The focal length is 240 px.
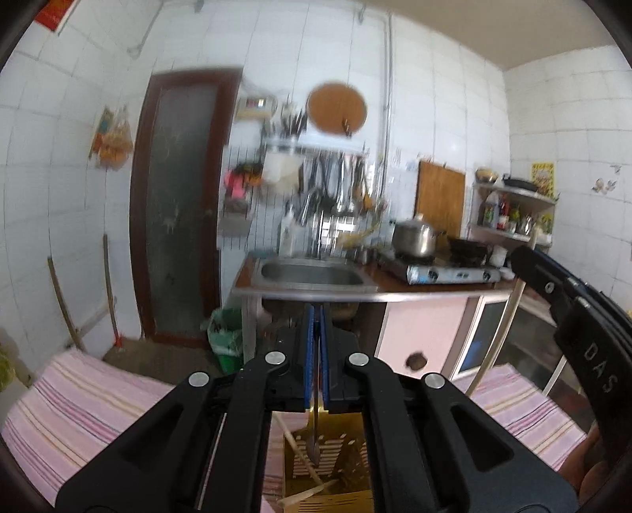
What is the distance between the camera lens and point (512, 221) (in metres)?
1.387

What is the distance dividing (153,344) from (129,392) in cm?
150.2

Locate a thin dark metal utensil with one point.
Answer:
[315, 434]

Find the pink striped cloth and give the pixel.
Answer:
[79,399]

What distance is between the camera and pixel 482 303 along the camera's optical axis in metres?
1.081

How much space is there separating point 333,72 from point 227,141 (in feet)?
2.598

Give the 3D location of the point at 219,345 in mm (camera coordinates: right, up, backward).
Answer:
(-480, -467, -1079)

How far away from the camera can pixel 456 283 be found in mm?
1101

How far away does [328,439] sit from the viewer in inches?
7.49

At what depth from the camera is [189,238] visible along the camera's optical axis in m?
1.345

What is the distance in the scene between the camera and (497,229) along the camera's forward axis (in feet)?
4.738

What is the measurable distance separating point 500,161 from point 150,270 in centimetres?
285.7

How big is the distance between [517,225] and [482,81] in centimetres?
133.7

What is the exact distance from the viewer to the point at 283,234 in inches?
53.20

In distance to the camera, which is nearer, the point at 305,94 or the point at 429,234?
the point at 429,234

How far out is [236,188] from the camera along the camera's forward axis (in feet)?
4.172

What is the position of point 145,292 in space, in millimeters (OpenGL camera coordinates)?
(-1172, -279, -1362)

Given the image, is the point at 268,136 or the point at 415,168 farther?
the point at 415,168

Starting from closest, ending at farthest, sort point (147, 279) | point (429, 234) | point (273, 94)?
point (429, 234)
point (273, 94)
point (147, 279)
